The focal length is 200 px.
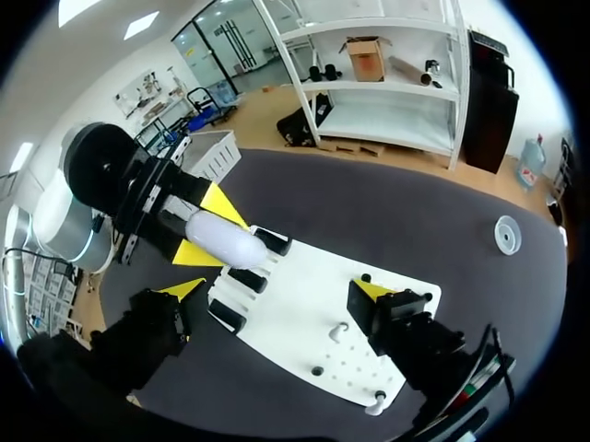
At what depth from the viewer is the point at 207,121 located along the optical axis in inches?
113.67

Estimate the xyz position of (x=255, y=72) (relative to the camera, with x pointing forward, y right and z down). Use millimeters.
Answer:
(3039, -539, -2790)

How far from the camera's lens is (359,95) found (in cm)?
146.2

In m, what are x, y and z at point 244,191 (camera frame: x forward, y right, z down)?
(0.394, -0.079, -0.049)

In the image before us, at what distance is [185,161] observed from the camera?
24.83 inches

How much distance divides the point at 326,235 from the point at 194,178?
0.193 metres

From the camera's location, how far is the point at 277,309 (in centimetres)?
22.6

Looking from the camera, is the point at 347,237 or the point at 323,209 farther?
the point at 323,209

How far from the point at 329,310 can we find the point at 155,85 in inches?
185.98

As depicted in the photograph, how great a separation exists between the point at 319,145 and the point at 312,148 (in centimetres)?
7.5

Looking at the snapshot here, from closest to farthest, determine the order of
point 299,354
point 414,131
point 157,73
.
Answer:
point 299,354 → point 414,131 → point 157,73

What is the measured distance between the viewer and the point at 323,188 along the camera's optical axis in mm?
323

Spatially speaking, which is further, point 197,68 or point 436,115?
point 197,68

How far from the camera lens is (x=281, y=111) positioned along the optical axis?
2.296m

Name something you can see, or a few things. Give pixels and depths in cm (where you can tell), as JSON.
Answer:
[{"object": "case", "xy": [226, 241], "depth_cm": 10.9}, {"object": "small round white dish", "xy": [506, 235]}]

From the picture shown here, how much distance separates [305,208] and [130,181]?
9.79 inches

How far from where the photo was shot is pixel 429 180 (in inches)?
9.93

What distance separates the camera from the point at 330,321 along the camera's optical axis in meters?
0.196
